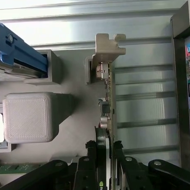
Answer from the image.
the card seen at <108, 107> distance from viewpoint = 6.0 inches
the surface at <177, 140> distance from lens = 9.3 inches
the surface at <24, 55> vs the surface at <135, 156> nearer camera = The surface at <24, 55>
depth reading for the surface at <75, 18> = 9.3 inches
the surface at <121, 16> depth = 9.3 inches
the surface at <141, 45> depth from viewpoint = 9.3 inches
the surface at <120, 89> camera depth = 9.3 inches
